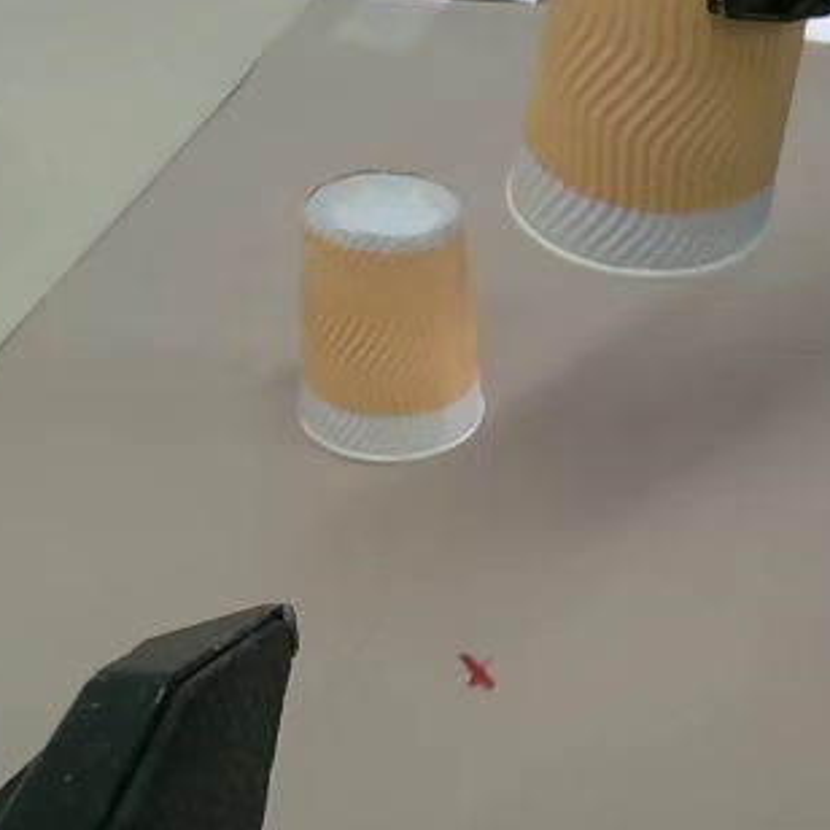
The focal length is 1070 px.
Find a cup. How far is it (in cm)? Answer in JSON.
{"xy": [392, 392], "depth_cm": 37.5}
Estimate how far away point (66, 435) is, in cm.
38.7
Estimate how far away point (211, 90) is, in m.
0.615
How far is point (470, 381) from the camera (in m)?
0.395
